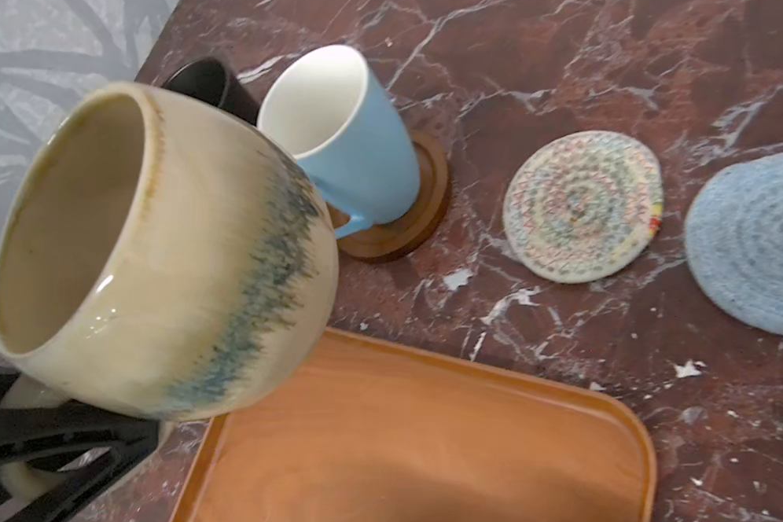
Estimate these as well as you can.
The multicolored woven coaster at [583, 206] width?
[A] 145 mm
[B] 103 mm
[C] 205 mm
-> [B] 103 mm
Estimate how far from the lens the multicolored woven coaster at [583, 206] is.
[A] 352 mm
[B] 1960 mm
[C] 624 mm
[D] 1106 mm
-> [A] 352 mm
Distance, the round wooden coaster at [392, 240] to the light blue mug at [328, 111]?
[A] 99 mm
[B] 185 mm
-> [A] 99 mm
